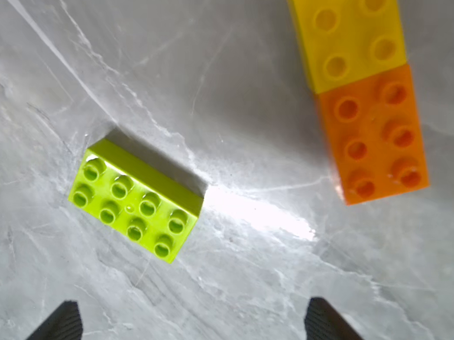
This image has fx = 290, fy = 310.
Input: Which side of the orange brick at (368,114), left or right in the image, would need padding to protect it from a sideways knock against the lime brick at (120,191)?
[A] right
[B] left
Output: [B]
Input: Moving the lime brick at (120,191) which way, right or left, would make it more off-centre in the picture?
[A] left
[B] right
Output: [A]
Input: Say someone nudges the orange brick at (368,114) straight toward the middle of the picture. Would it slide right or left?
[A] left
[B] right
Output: [A]
